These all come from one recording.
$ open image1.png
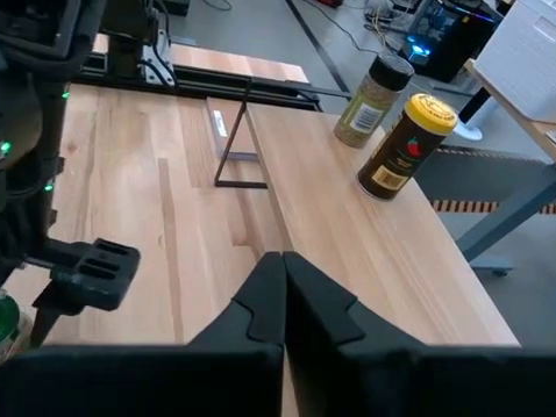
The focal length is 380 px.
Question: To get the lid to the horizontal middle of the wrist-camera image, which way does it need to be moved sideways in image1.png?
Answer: Left

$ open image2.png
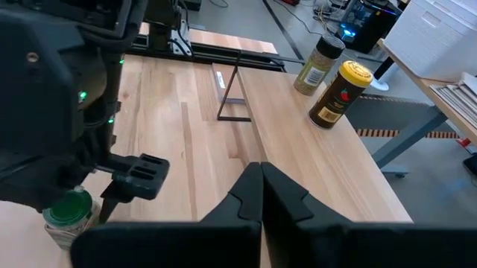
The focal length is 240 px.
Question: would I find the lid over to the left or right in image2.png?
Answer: Right

